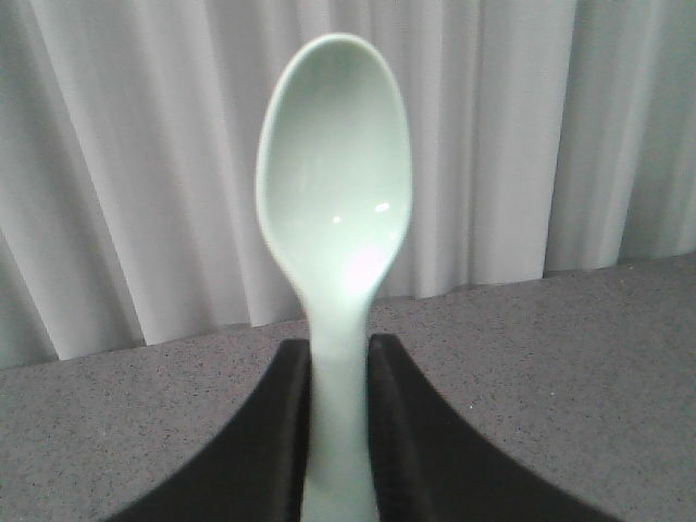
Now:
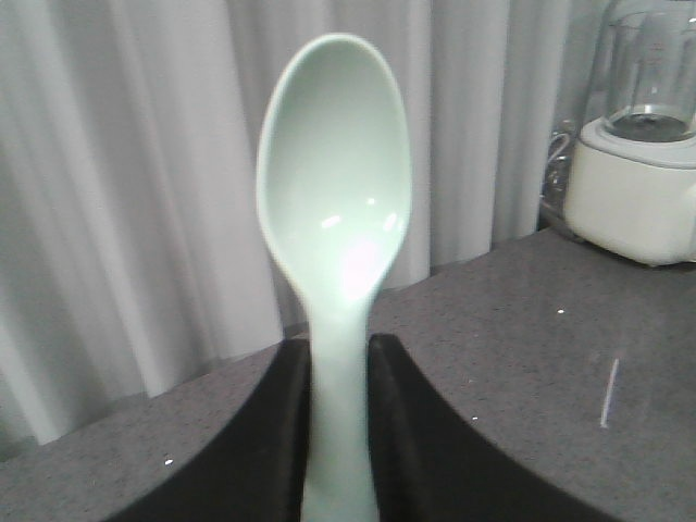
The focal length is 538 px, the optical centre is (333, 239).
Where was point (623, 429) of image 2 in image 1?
out of view
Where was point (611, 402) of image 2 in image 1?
out of view
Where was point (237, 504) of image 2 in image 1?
on the gripper
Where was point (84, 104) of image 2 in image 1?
[442, 15]
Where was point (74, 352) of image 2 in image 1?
hidden
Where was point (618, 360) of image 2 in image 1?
out of view
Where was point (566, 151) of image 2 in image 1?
out of view
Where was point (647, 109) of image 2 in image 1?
out of view
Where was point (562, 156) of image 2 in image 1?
out of view
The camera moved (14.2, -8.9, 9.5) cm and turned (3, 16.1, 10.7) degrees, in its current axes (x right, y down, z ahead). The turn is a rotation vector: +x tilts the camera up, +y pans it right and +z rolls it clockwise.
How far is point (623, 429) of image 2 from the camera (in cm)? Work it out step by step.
Match in image 1: out of view, so can't triangulate
Estimated depth ≈ 58.2 cm
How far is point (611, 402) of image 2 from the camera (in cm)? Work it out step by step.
Match in image 1: out of view, so can't triangulate
Estimated depth ≈ 61.3 cm
